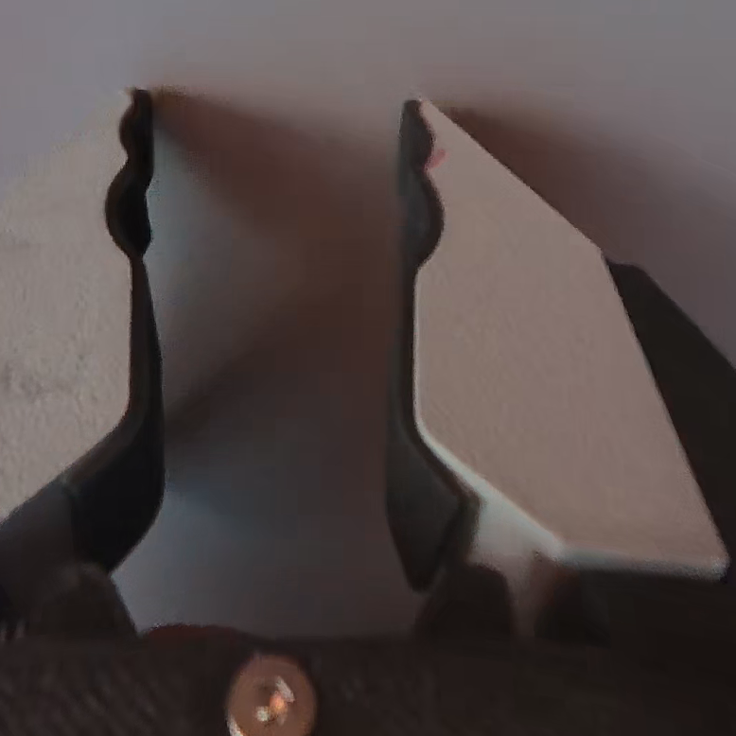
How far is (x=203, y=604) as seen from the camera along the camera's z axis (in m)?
0.146

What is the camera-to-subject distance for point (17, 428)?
2.87 inches

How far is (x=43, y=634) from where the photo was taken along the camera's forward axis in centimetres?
6.1

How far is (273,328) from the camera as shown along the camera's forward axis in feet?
0.485

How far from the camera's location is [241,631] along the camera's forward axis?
5.82 inches

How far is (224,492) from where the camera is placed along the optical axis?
14.6 cm

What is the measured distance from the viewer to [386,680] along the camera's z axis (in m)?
0.058

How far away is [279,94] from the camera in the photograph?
14.7 centimetres

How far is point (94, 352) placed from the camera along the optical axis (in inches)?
3.14
